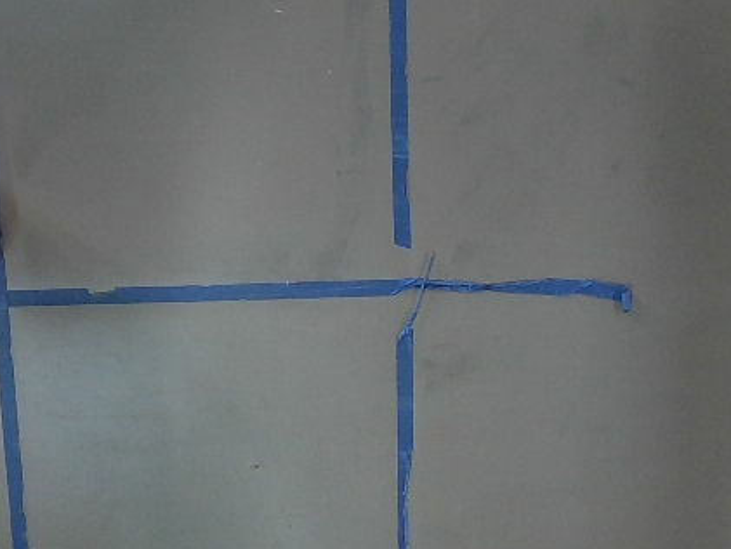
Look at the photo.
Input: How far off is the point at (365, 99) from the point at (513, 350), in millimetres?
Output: about 171 mm
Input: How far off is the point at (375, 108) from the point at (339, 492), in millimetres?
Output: about 231 mm
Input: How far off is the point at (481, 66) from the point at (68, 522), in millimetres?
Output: about 371 mm
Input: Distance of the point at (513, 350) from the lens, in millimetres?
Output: about 485 mm
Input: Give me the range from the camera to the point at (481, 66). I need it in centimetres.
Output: about 47.2 cm
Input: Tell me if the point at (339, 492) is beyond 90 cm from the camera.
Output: no
